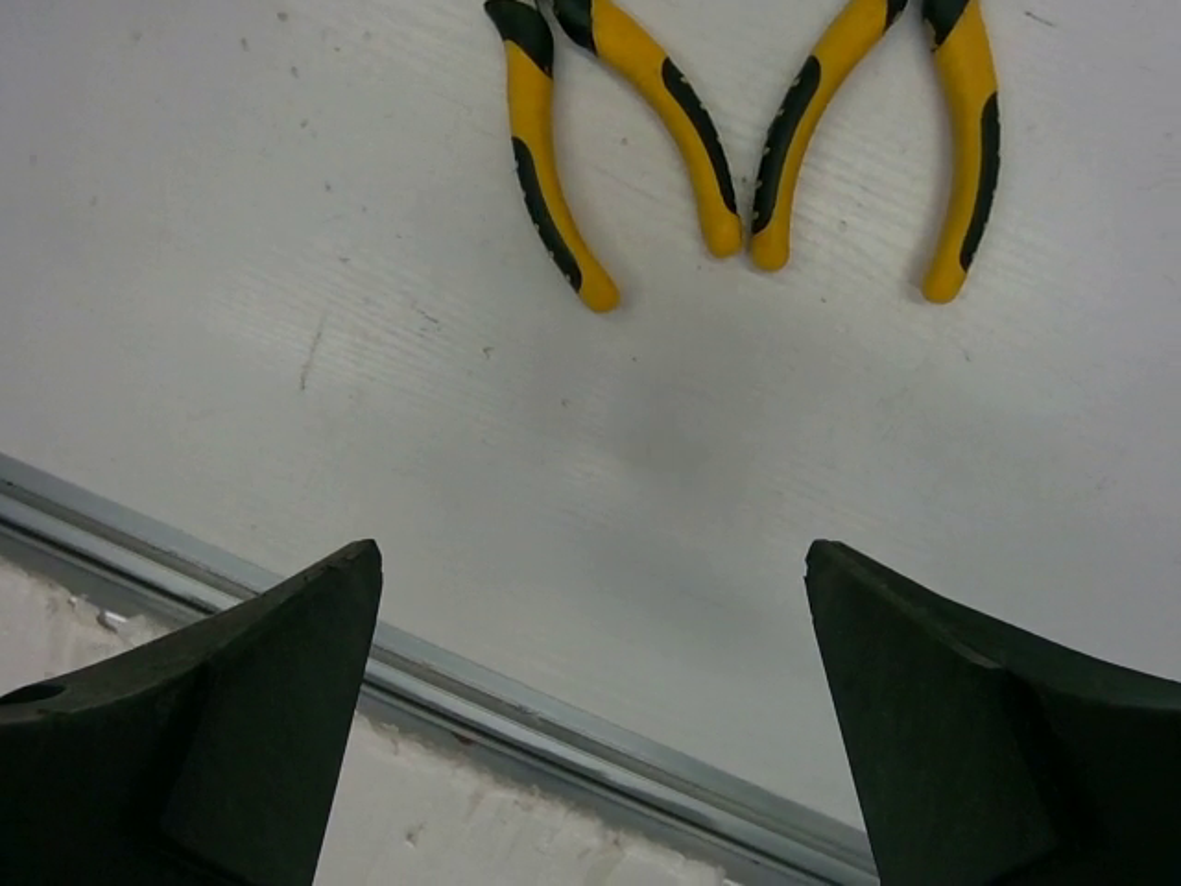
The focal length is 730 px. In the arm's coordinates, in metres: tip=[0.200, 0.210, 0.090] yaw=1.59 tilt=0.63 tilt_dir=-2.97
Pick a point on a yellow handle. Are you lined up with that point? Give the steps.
Yellow handle: at (596, 26)
Spot straight below the gripper: (625, 448)
Gap right in the picture ~ -0.007 m
Gap up in the picture ~ 0.128 m
Picture right, in the arm's axes = (cos(yaw), sin(yaw)) = (cos(1.59), sin(1.59)) = (-0.019, 1.000)
Picture up, in the arm's axes = (-sin(yaw), cos(yaw)) = (-1.000, -0.019)
Move = gap right * picture right + gap up * picture up = -0.007 * (-0.019, 1.000) + 0.128 * (-1.000, -0.019) = (-0.128, -0.009) m
New position = tip + move = (0.200, 0.210) + (-0.128, -0.009) = (0.072, 0.201) m
Length of the move = sqrt((-0.128)**2 + (-0.009)**2) = 0.128 m
Lined up (within 0.02 m)? 0.128 >= 0.02, so no
